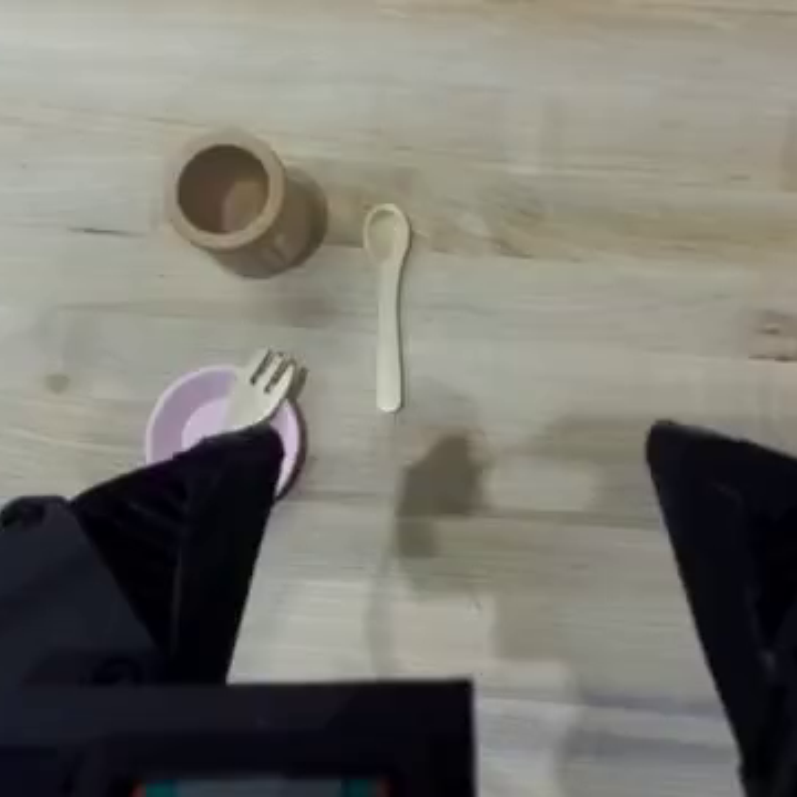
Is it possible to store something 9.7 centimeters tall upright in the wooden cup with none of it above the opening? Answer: No
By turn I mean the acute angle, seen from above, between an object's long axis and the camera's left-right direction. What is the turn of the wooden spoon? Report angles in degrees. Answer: 90
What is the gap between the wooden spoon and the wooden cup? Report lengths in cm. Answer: 2.2
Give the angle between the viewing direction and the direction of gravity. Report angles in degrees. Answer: 9
